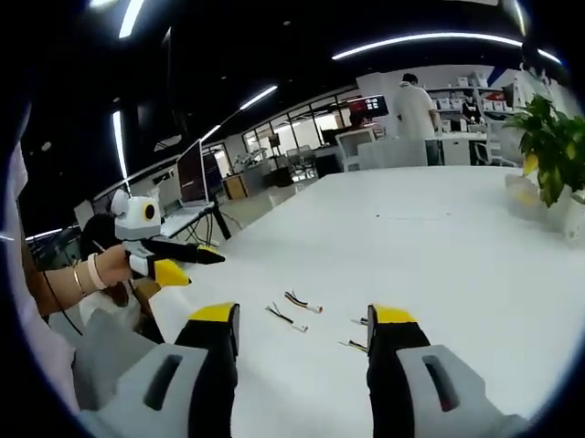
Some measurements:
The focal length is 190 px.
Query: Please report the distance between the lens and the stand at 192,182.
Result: The camera is 0.7 meters from the stand at 192,182.
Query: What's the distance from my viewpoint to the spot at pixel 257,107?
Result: Around 4.8 meters.
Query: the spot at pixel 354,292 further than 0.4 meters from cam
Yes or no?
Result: No.
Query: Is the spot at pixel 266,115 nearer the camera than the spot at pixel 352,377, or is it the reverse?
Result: The spot at pixel 352,377, by the look of it.
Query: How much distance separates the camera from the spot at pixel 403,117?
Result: Depth: 1.9 meters.
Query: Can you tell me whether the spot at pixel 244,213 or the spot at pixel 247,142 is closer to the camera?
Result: The nearer one is the spot at pixel 244,213.
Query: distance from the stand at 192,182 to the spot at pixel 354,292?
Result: 0.7 meters or so.
